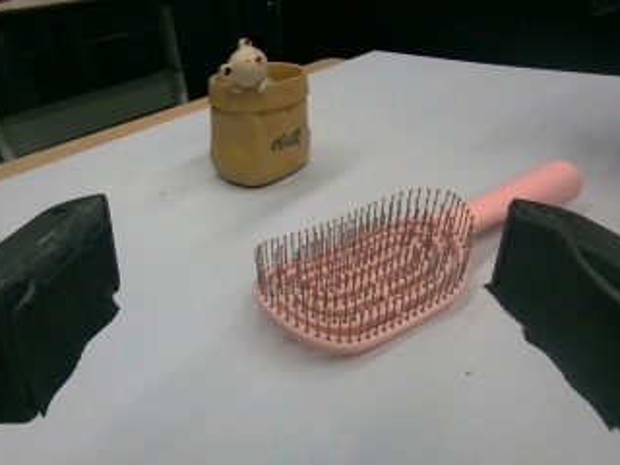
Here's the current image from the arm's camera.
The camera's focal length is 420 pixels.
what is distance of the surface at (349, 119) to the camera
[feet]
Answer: Close to 1.5 ft.
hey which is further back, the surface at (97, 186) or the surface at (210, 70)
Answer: I think the surface at (210, 70).
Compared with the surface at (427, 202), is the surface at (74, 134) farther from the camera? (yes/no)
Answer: yes
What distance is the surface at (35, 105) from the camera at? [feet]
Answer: I'd say 4.7 ft.
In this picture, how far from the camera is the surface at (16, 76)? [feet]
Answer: Roughly 4.6 ft.
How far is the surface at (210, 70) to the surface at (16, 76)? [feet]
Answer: Roughly 2.4 ft in a straight line.
